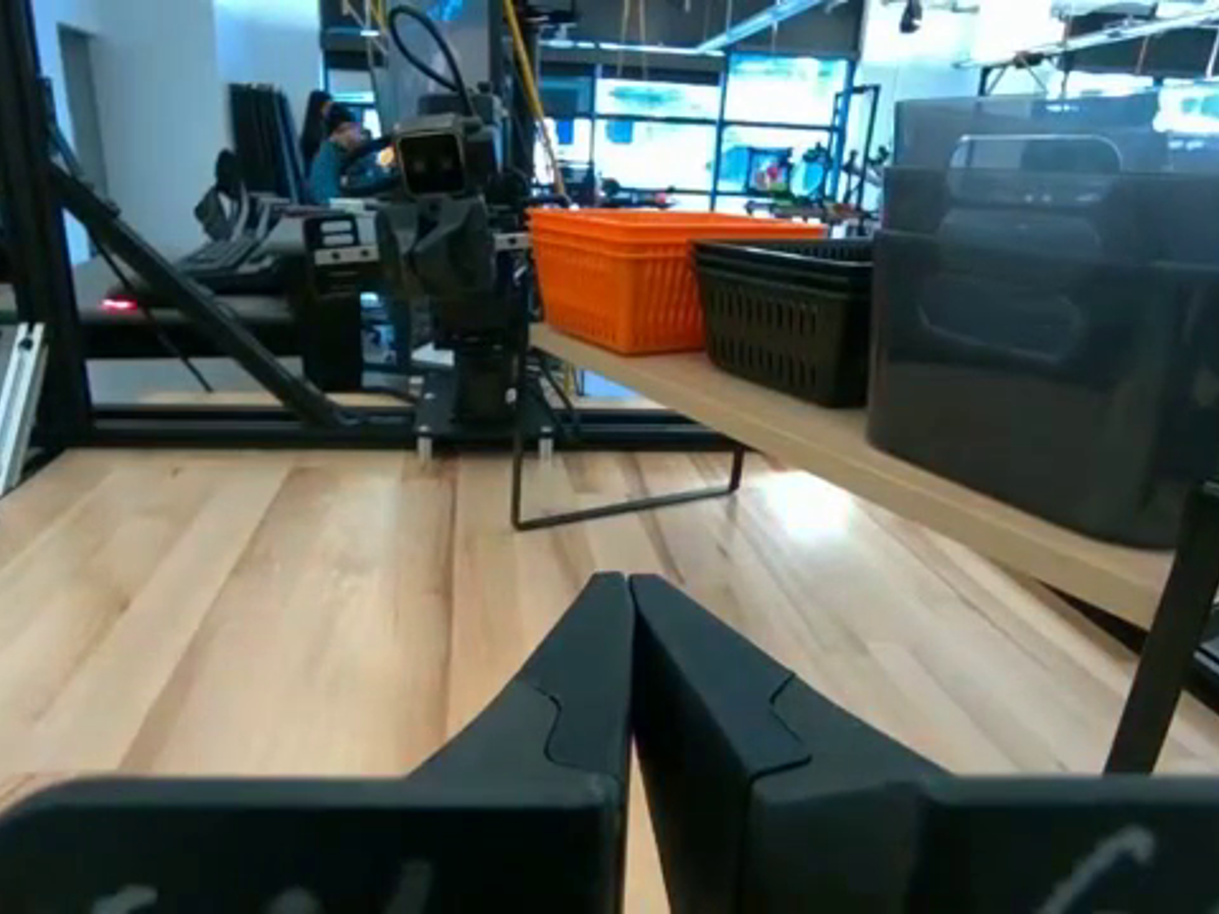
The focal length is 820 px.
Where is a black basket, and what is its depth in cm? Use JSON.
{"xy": [780, 288], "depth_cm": 36.9}
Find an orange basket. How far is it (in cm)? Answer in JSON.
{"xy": [610, 252], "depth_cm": 43.8}
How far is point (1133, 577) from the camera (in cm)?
22.6
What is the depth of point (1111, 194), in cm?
22.2
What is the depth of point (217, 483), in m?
0.646
